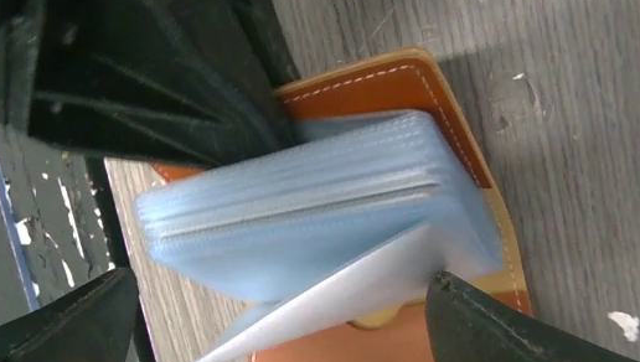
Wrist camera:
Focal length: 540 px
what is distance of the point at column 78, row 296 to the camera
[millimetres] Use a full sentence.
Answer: The point at column 78, row 296 is at a depth of 115 millimetres.
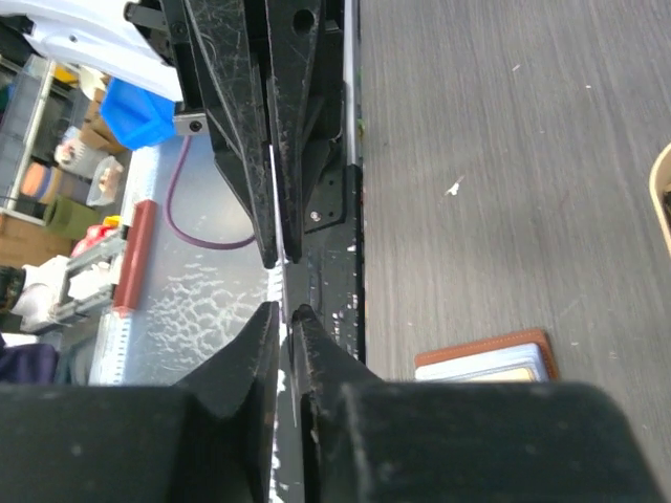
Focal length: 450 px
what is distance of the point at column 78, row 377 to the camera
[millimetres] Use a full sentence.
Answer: The point at column 78, row 377 is at a depth of 821 millimetres.
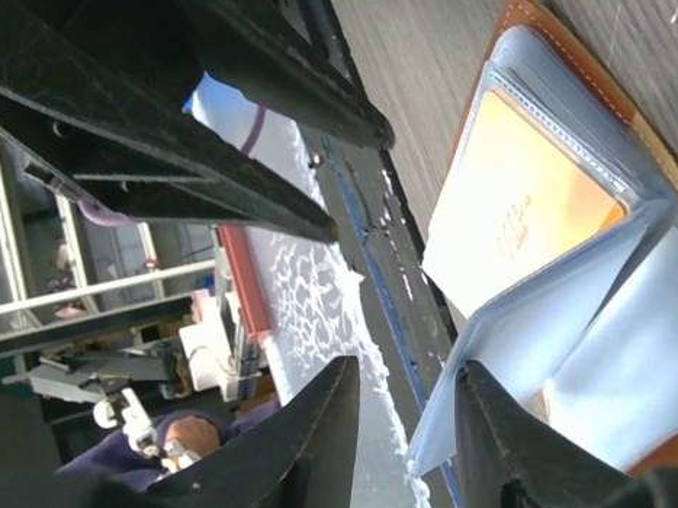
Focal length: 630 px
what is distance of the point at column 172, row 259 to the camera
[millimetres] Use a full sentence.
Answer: The point at column 172, row 259 is at a depth of 3807 millimetres.
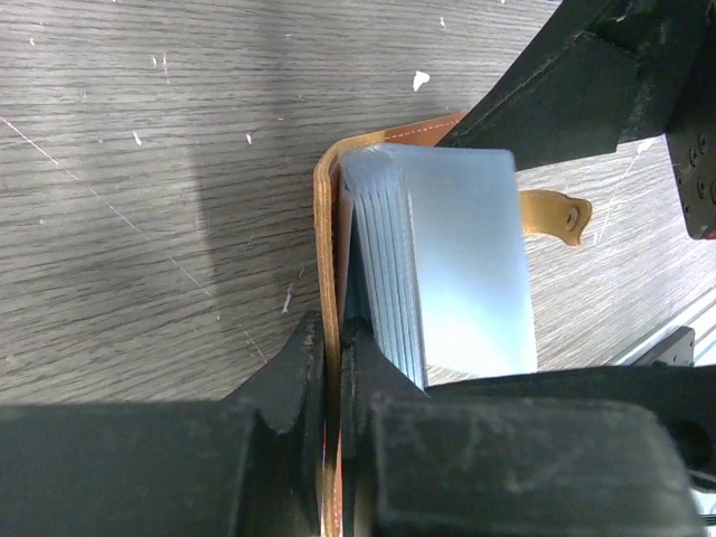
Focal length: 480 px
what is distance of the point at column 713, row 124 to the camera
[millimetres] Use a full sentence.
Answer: The point at column 713, row 124 is at a depth of 126 millimetres.
